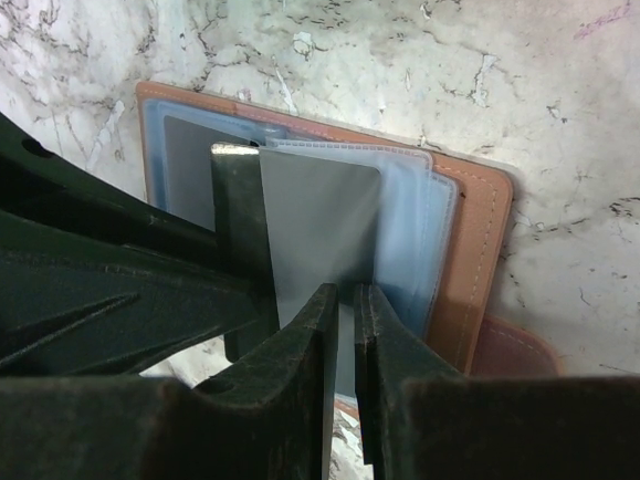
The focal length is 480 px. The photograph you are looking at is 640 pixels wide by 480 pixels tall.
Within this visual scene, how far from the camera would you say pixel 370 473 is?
0.187 meters

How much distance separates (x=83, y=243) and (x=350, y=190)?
0.076 metres

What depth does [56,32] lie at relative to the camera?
245mm

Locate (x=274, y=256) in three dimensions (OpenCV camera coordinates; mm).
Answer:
(-15, 5, 166)

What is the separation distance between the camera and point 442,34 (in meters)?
0.113

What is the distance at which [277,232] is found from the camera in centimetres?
16.3

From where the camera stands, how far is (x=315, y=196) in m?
0.150

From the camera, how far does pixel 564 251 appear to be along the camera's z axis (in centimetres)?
10.9

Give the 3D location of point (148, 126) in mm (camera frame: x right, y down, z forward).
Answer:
(-68, -46, 200)

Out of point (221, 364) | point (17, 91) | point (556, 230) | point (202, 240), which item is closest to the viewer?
point (556, 230)

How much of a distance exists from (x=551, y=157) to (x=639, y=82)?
0.076ft

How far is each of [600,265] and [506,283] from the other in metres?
0.024

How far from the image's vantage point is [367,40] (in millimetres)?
128

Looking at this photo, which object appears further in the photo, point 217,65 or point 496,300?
point 217,65

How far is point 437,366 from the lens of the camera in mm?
83

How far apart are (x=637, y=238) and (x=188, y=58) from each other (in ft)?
0.525

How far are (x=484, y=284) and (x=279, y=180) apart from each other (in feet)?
0.238

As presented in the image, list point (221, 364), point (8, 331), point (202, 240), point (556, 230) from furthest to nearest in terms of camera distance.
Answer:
point (221, 364)
point (202, 240)
point (8, 331)
point (556, 230)

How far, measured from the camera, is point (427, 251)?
0.131 m

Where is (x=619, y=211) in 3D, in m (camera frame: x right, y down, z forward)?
(0.065, -0.006, 0.098)

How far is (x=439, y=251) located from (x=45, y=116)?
0.254 metres

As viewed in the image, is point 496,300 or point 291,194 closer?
point 496,300

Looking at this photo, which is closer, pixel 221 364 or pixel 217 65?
pixel 217 65
